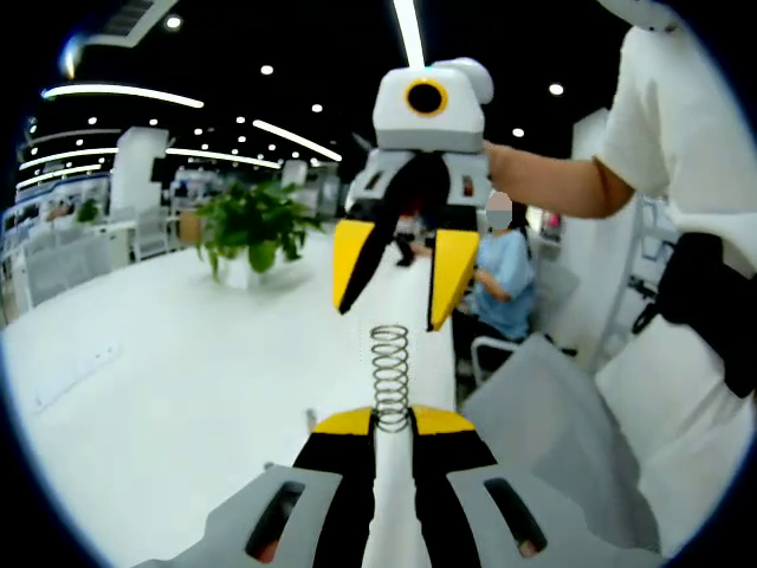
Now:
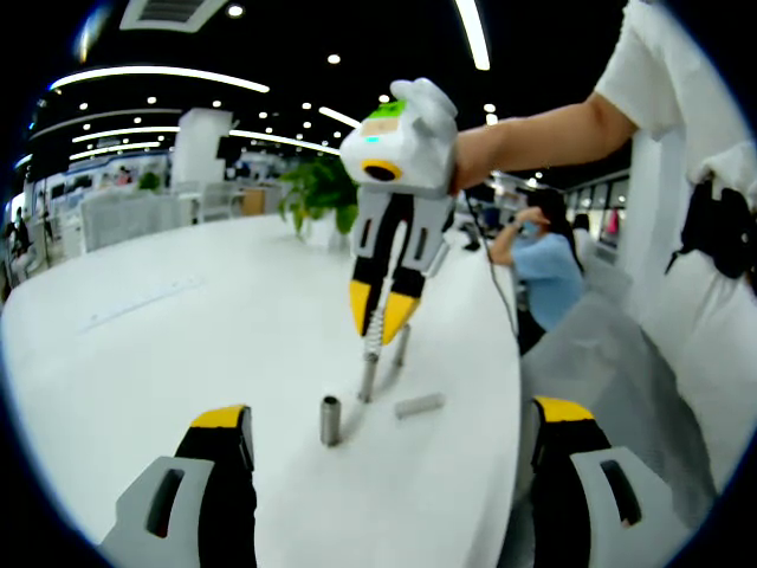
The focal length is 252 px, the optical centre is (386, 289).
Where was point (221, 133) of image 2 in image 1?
[157, 153]
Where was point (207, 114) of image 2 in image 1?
[144, 133]
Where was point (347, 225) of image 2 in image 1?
[264, 262]
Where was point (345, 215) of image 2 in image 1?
[260, 253]
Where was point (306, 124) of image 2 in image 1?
[241, 139]
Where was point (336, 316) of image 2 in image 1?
[248, 388]
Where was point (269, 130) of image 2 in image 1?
[205, 147]
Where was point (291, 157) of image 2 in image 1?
[228, 173]
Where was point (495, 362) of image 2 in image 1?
hidden
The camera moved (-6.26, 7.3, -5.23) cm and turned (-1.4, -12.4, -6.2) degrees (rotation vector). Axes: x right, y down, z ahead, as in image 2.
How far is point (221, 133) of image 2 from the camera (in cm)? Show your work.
Match in image 1: (157, 153)
Lens distortion: too large to triangulate
Depth ≈ 388.0 cm
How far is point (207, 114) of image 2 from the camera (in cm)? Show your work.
Match in image 1: (144, 133)
Lens distortion: too large to triangulate
Depth ≈ 338.6 cm
